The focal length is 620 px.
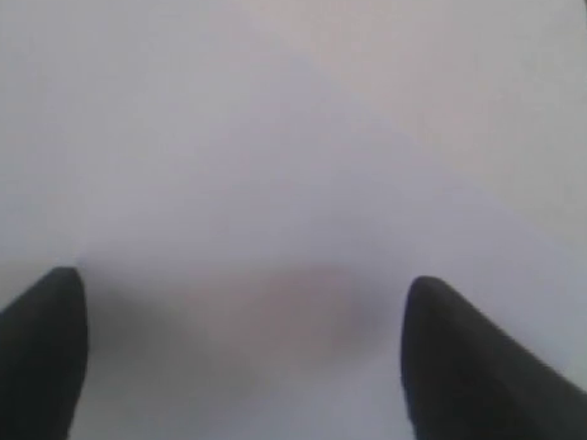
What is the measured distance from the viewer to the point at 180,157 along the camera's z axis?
0.406 ft

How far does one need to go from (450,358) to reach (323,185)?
4.3 cm

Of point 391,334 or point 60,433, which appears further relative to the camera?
point 391,334

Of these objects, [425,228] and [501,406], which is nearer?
[501,406]

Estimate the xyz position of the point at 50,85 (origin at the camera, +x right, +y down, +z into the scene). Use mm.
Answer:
(-47, -26, 118)

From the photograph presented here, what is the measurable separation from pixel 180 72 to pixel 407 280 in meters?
0.064

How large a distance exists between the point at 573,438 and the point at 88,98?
9.7cm

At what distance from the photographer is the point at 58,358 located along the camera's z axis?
107mm

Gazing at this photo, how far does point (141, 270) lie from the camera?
0.125 metres

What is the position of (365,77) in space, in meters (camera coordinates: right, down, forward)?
(0.015, -0.029, 0.128)

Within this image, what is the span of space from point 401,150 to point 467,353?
0.156ft

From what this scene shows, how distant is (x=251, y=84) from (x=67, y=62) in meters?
0.036

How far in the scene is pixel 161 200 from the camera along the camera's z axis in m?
0.124

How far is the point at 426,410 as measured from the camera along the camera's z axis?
11.4 cm

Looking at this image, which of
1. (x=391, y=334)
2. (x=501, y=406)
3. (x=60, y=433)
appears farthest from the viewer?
(x=391, y=334)

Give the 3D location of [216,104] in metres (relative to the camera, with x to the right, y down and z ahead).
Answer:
(-0.015, -0.023, 0.124)

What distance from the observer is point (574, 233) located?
0.459 ft

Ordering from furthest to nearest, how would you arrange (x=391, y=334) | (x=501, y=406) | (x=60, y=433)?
(x=391, y=334), (x=60, y=433), (x=501, y=406)

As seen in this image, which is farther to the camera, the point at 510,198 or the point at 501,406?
the point at 510,198

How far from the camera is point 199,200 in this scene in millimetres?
125

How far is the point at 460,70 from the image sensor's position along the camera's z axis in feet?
0.430

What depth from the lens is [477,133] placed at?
133mm
